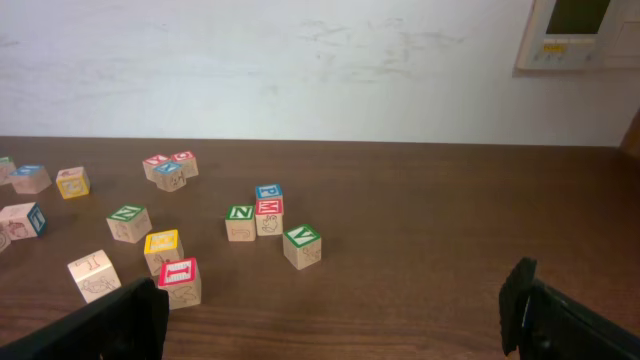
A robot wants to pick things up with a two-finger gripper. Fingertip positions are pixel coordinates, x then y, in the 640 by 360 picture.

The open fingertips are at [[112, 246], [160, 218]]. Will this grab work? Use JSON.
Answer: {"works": true}

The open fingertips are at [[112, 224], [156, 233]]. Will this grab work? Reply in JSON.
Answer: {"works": true}

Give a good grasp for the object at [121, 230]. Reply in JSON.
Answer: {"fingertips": [[120, 246], [154, 216]]}

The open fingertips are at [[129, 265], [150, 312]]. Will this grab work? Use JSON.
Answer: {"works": false, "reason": "slips"}

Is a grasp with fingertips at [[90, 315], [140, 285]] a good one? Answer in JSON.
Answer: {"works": false, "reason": "misses"}

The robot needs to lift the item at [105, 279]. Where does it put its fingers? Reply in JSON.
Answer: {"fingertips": [[67, 299], [126, 269]]}

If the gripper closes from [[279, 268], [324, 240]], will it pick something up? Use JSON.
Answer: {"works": true}

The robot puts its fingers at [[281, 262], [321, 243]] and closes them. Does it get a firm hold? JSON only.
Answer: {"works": true}

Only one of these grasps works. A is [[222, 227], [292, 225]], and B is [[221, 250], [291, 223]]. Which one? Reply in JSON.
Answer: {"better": "A", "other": "slips"}

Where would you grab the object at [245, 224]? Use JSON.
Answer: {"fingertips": [[222, 221], [292, 213]]}

